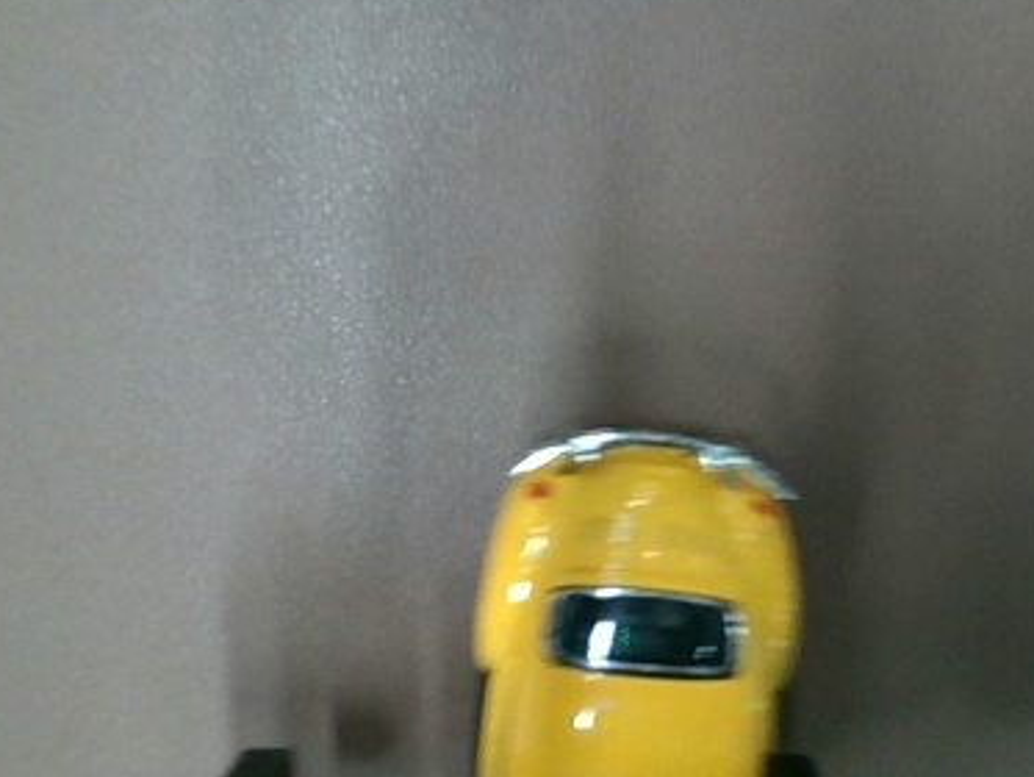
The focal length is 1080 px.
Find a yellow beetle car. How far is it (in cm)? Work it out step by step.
Position in the image: (636, 617)
Edges: (480, 733), (767, 755)
Apparent size = √((767 - 480)² + (755 - 733)²) = 288 px
Real size ≈ 3.6 cm
Depth = focal length × real size / apparent size = 1080 × 3.6 / 288 = 13.5 cm
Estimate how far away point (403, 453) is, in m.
0.153
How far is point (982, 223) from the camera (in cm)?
14.8
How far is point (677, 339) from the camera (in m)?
0.151
